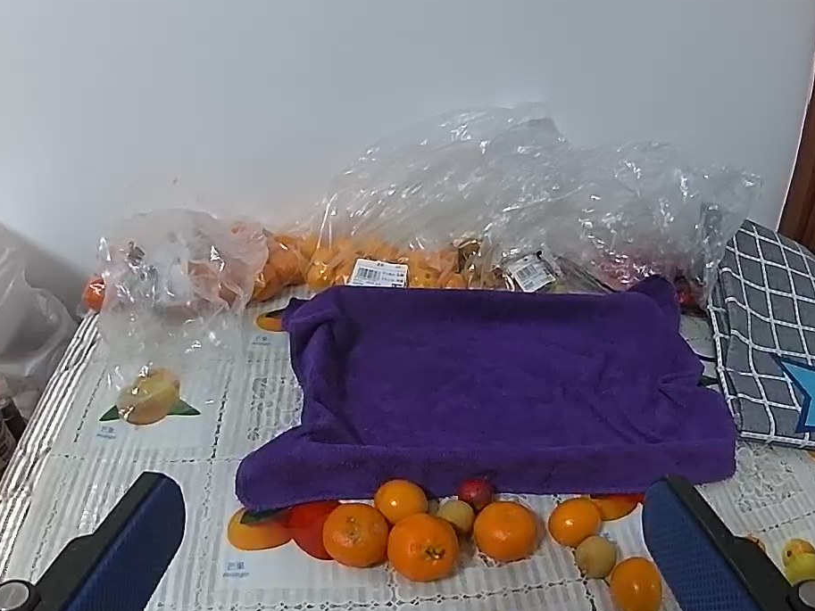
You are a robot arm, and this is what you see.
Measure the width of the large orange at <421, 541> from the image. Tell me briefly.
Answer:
0.042m
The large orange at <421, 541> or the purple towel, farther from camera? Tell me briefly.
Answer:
Farther: the purple towel
